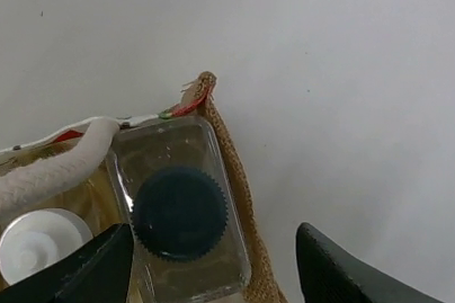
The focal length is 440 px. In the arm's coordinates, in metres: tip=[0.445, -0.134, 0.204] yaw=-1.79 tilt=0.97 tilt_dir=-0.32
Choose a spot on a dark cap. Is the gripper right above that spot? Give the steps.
Dark cap: pixel (180, 213)
Spot straight below the gripper: (209, 235)
Gap right in the picture ≈ -0.010 m
Gap up in the picture ≈ 0.007 m
Picture right, in the arm's axes = (cos(yaw), sin(yaw)) = (cos(-1.79), sin(-1.79)) = (-0.217, -0.976)
Picture up, in the arm's axes = (-sin(yaw), cos(yaw)) = (0.976, -0.217)
Move = gap right × picture right + gap up × picture up = -0.010 × (-0.217, -0.976) + 0.007 × (0.976, -0.217) = (0.009, 0.008) m
Goal = tip + move = (0.445, -0.134) + (0.009, 0.008) = (0.454, -0.126) m
Distance to move = √(0.009² + 0.008²) = 0.012 m
Lined up (within 0.02 m)? 0.012 < 0.02, so yes
